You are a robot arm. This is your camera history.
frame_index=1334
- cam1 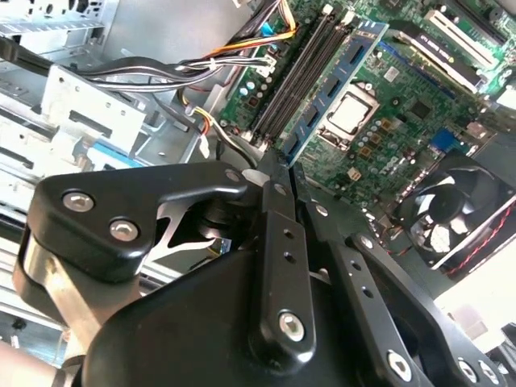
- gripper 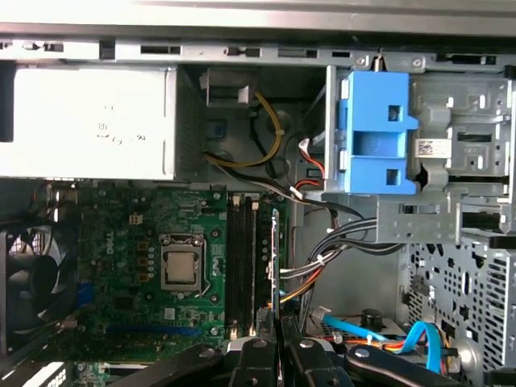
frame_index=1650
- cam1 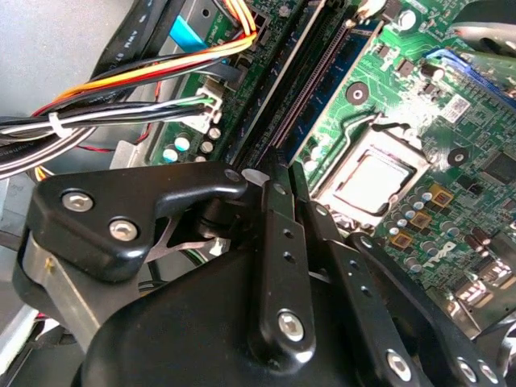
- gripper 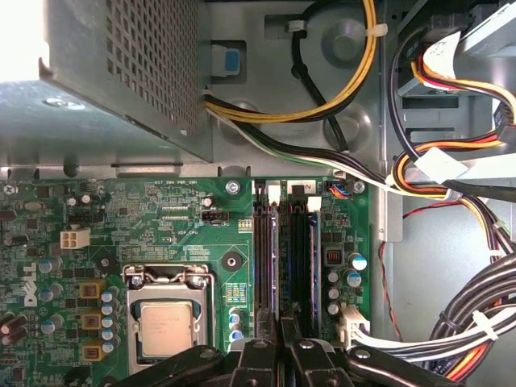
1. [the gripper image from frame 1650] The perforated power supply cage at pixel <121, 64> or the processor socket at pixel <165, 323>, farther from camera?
the processor socket
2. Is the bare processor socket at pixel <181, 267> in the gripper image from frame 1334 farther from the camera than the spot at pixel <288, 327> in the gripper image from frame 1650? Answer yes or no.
yes
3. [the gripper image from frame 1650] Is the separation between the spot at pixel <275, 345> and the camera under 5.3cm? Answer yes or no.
no
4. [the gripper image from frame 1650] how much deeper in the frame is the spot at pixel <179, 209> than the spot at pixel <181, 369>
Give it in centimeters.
9.6cm
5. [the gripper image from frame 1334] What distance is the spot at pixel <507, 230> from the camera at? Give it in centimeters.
21.8cm
